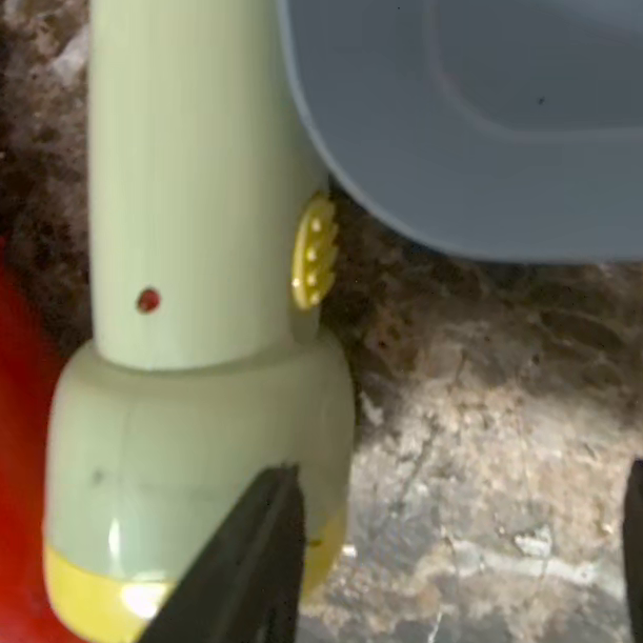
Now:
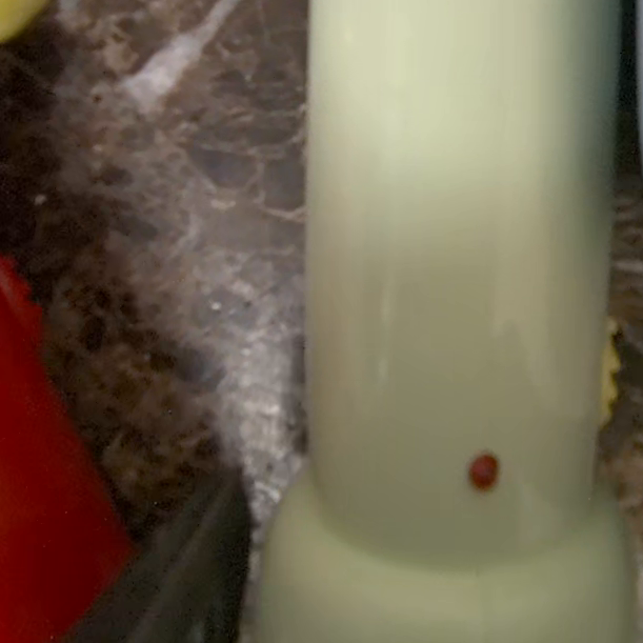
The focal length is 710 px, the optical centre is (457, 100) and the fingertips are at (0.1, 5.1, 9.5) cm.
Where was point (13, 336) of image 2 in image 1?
out of view
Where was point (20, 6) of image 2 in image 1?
out of view
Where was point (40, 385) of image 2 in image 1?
[1, 289]
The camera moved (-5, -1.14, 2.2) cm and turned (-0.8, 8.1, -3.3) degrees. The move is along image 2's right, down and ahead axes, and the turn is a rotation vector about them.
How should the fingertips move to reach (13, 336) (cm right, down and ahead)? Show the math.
Same point in image 1: out of view, so can't triangulate
Estimated depth ~ 9.7 cm
Right of the camera ~ -6.1 cm
Down from the camera ~ 3.0 cm
From the fingertips = (right, down, depth) - fingertips = (-6.1, 3.0, 9.7) - (0.1, 5.1, 9.5) = (-6.2, -2.1, 0.2) cm
If I closed now, would that point be between the fingertips? no
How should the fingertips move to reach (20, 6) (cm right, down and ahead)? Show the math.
Same point in image 1: out of view, so can't triangulate
Estimated depth ~ 8.7 cm
Right of the camera = (x - centre x) * depth / focal length = (20 - 457) * 8.7 / 710 = -5.4 cm
Down from the camera = (y - centre y) * depth / focal length = (6 - 100) * 8.7 / 710 = -1.2 cm
From the fingertips = (right, down, depth) - fingertips = (-5.4, -1.2, 8.7) - (0.1, 5.1, 9.5) = (-5.5, -6.3, -0.8) cm
If I closed now, would that point be between the fingertips? no
